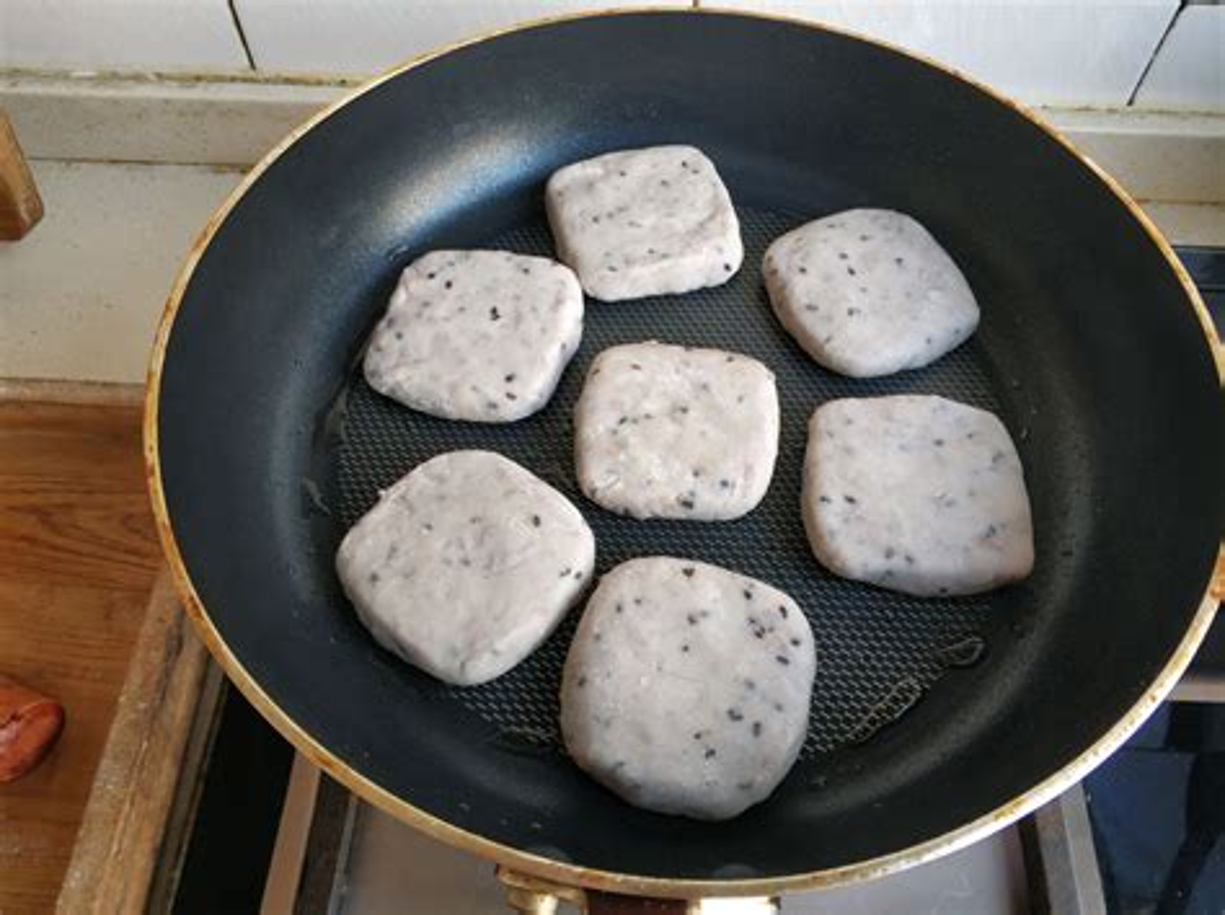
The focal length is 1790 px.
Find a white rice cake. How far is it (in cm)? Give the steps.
Pixel: (688, 686)
Opposite edges: (655, 557), (719, 818)
Apparent span = √((719 - 655)² + (818 - 557)²) = 269 px
Physical span ≈ 7.0 cm
Depth = focal length · physical span / apparent span = 1790 · 7.0 / 269 = 46.6 cm
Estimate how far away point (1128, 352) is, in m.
0.507
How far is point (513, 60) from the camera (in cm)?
54.9
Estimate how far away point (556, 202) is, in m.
0.552
